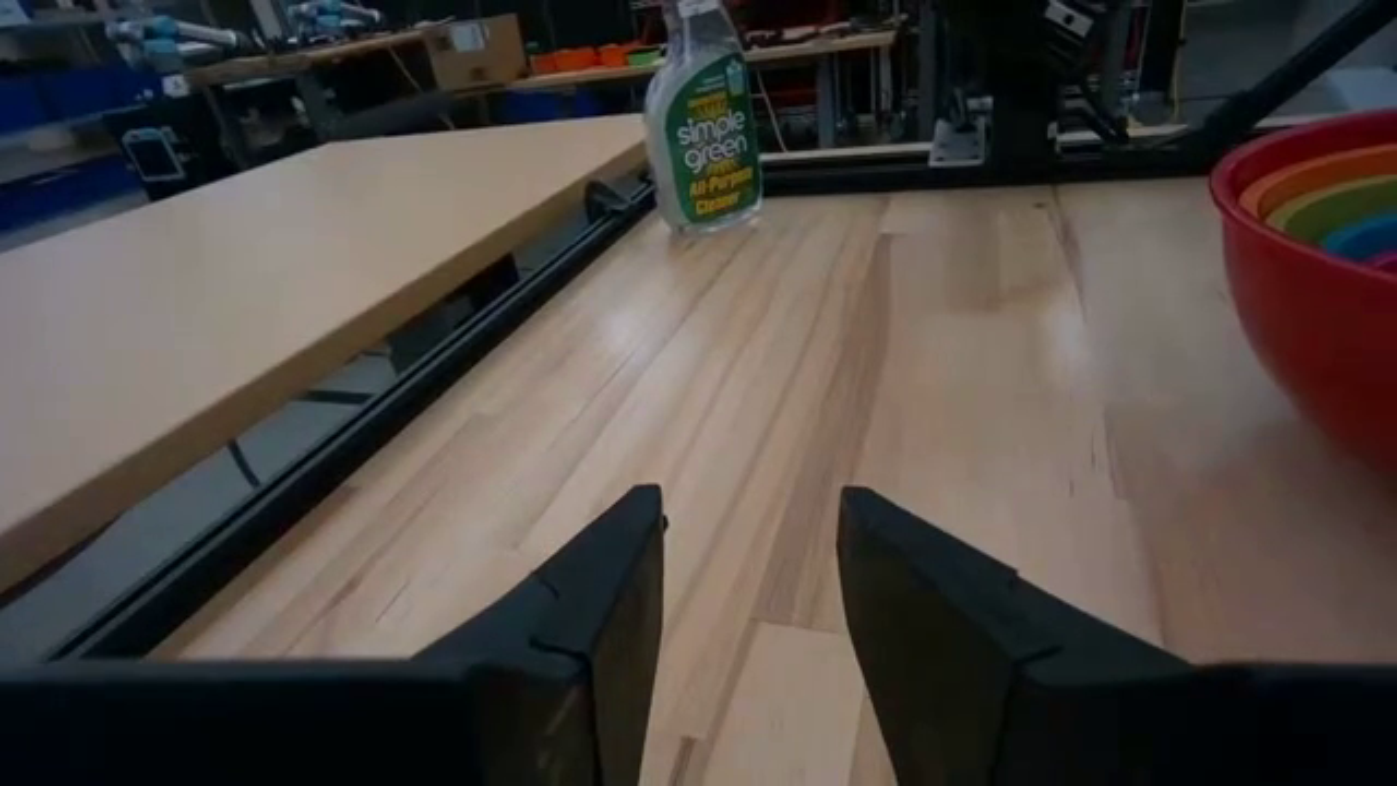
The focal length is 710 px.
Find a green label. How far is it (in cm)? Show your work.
Location: (710, 123)
Endpoints: (701, 71), (725, 215)
Apparent span = sqrt((725 - 701)^2 + (215 - 71)^2) = 146 px
True span ≈ 12.7 cm
Depth = focal length * true span / apparent span = 710 * 12.7 / 146 = 61.8 cm
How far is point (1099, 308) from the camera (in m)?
0.436
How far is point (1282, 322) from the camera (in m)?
0.247
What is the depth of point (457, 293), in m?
0.634
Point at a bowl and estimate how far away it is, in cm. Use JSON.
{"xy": [1317, 302], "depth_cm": 22.5}
